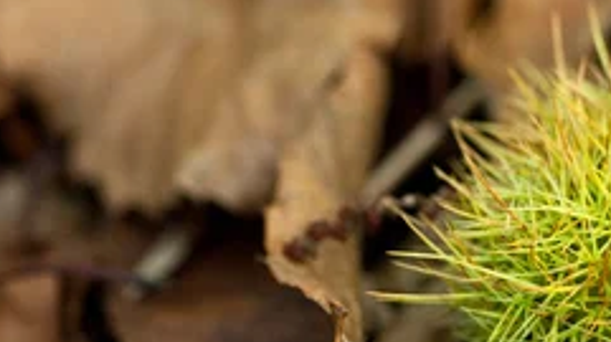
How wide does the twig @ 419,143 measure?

Roughly 0.4 centimetres

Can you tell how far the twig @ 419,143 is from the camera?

Roughly 30.6 centimetres

